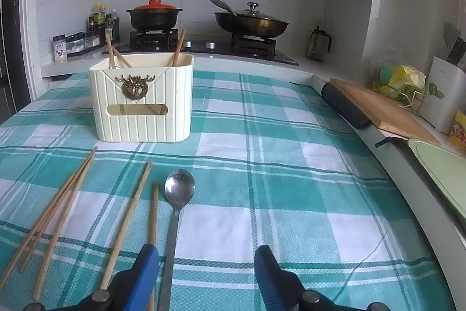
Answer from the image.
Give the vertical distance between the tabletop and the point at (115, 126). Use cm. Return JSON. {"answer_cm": 2.9}
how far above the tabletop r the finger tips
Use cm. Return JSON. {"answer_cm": 8.7}
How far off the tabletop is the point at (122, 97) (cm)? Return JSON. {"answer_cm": 7.9}
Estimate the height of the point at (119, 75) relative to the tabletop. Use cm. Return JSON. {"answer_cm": 11.4}
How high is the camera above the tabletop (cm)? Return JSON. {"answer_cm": 19.9}
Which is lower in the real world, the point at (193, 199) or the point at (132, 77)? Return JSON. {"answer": "point at (193, 199)"}
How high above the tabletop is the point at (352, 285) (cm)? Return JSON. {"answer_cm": 0.0}
